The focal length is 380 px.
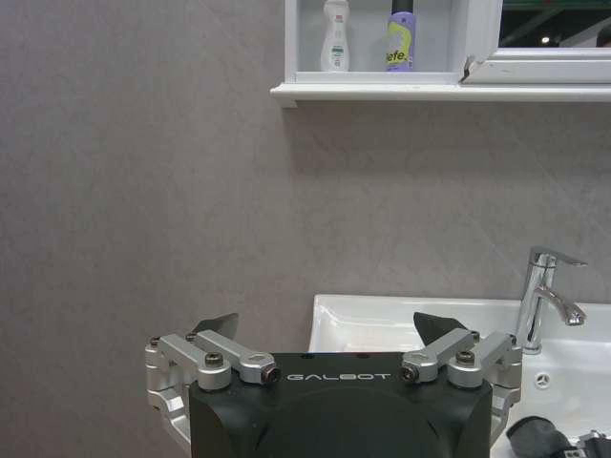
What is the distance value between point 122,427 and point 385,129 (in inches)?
35.33

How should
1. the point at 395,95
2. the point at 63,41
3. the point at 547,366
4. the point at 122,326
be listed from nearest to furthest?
the point at 395,95, the point at 547,366, the point at 63,41, the point at 122,326

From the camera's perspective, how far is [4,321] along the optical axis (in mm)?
845

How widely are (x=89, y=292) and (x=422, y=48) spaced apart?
2.754 ft

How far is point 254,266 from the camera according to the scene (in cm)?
77.9

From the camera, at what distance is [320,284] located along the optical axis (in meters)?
0.775

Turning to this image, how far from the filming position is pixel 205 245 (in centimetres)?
77.7

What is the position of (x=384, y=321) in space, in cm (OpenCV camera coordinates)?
(15.1, 16.9, 73.4)

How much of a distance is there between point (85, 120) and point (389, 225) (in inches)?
25.11

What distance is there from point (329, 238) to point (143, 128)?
1.402 feet

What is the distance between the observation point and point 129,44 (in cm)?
70.7

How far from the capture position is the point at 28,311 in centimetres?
83.6

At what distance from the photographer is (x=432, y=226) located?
0.734 meters

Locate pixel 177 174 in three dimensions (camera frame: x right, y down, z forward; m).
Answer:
(-0.260, -0.121, 0.751)

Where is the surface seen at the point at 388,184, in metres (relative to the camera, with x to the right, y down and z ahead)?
(0.156, -0.096, 0.724)

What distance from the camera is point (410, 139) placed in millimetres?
705

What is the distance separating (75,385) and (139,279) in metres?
0.319

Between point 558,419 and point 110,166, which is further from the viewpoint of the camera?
point 110,166

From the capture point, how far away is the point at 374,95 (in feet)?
1.909

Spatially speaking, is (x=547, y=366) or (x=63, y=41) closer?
(x=547, y=366)

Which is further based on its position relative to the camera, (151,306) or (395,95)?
(151,306)

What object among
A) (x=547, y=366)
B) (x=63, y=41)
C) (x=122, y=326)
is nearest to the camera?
(x=547, y=366)

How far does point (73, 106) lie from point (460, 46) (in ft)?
2.369
